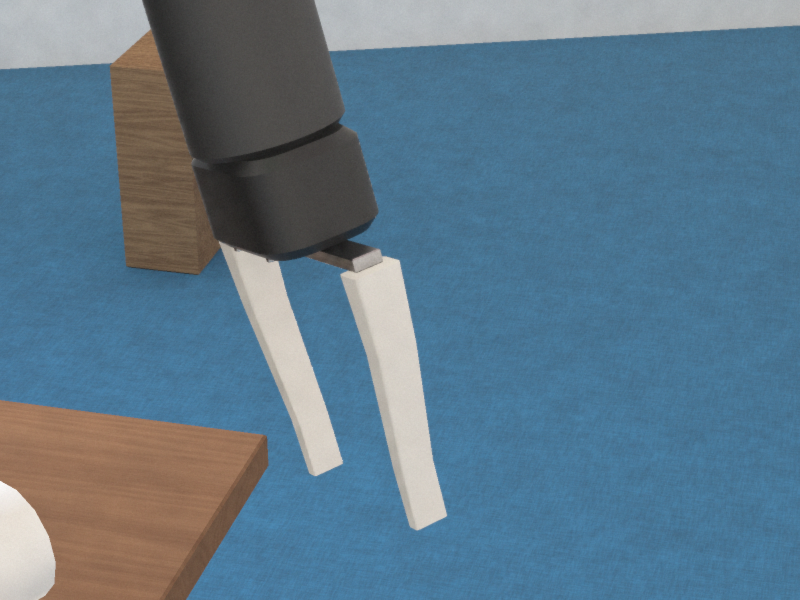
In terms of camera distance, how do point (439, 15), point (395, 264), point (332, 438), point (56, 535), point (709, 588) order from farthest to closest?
point (439, 15) > point (709, 588) > point (56, 535) > point (332, 438) > point (395, 264)

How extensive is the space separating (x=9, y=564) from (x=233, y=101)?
0.464 m

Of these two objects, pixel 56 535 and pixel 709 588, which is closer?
pixel 56 535

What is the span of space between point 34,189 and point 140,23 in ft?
2.219

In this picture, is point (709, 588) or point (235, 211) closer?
point (235, 211)

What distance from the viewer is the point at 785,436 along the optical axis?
286.0 cm

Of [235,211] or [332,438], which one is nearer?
[235,211]

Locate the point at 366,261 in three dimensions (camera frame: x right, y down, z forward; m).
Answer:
(-0.014, -0.016, 0.811)

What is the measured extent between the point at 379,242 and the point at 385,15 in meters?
0.966

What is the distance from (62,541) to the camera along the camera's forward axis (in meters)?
1.390

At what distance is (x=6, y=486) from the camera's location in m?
1.209

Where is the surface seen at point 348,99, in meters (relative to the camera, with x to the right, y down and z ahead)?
(-0.104, -0.403, 4.037)

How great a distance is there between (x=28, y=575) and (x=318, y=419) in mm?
329

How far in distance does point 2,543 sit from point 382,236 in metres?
2.308

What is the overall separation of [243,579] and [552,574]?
394mm

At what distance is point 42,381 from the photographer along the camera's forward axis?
9.926 feet

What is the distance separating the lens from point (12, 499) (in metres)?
1.199

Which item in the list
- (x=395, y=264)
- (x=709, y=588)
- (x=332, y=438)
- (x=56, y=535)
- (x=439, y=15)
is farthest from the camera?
(x=439, y=15)

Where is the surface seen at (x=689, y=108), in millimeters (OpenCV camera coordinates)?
(573, -379, 3974)

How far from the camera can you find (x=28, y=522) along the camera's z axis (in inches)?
46.99

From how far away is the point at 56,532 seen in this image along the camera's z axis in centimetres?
140.0

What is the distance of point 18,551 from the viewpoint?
3.883 feet

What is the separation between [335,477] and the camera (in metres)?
2.776
